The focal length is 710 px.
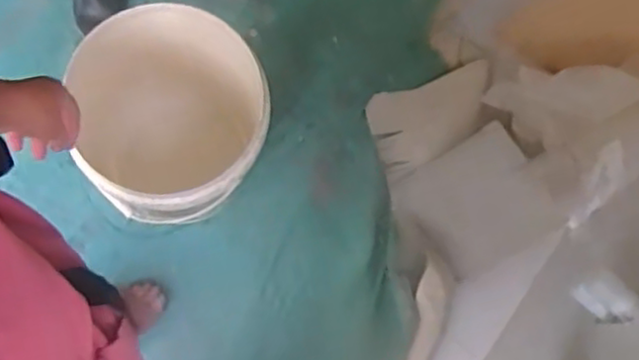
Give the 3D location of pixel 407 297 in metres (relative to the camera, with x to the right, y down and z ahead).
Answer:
(0.157, 0.213, 1.301)

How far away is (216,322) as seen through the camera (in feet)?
4.269

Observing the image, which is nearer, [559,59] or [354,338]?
[354,338]

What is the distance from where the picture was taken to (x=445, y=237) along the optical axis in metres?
1.305

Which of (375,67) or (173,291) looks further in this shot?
(375,67)

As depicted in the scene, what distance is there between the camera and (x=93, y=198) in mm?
1296

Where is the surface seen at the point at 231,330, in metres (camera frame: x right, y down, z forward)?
(-0.162, 0.278, 1.295)

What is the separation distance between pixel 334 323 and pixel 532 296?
36.8 cm

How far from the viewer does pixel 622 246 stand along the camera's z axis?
1226 mm

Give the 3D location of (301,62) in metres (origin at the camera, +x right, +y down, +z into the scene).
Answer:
(-0.039, -0.241, 1.460)

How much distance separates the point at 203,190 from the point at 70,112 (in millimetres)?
317

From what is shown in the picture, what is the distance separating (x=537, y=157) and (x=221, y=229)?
0.590 meters

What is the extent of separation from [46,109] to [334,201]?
774 mm

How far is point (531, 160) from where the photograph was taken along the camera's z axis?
1233 millimetres

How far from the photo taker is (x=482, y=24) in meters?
1.496

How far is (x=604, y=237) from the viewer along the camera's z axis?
1.277m

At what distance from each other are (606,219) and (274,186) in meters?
0.604

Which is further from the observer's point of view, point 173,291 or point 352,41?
point 352,41

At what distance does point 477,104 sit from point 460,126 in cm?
5.1

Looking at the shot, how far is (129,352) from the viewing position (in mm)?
495

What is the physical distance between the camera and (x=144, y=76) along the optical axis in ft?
3.882
